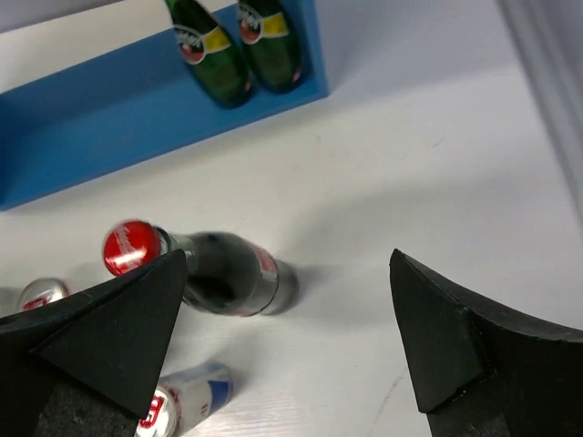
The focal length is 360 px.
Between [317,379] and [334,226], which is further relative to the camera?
[334,226]

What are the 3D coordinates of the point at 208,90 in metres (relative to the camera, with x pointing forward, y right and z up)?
(0.445, -0.113, 0.157)

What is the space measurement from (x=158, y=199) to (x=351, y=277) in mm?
276

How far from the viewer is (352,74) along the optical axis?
1.581 ft

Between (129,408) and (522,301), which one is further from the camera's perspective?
(522,301)

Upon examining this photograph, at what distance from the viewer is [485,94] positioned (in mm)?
444

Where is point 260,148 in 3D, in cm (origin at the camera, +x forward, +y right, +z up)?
(47.6, -5.2, 9.0)

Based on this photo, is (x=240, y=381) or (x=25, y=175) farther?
(x=25, y=175)

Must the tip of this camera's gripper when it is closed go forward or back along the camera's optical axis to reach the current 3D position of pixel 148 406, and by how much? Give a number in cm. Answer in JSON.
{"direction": "back", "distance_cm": 3.3}

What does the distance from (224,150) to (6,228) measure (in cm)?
34.0

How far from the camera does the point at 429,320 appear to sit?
10.4 centimetres

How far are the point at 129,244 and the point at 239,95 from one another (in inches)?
13.85

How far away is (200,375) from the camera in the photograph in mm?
352

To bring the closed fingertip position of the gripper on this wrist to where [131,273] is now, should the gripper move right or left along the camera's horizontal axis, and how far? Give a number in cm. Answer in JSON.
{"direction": "left", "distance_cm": 4.8}

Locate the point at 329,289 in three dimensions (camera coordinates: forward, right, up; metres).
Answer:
(0.414, 0.035, -0.084)

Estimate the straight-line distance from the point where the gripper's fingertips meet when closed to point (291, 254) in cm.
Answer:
28.4

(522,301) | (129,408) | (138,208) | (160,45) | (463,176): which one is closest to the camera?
(129,408)

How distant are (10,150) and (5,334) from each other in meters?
0.620

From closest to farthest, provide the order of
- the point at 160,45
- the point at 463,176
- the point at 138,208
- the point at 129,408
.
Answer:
the point at 129,408 → the point at 463,176 → the point at 138,208 → the point at 160,45

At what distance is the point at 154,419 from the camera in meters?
0.280

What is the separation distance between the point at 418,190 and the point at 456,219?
0.179ft

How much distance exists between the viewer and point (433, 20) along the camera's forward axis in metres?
0.485

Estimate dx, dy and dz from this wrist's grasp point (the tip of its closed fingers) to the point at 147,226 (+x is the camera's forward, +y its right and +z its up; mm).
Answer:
(9, -62, 14)

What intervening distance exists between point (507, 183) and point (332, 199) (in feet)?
0.670

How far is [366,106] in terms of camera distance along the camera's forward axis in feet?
1.529

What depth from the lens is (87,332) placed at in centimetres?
8.1

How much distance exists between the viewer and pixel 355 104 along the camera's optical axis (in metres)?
0.469
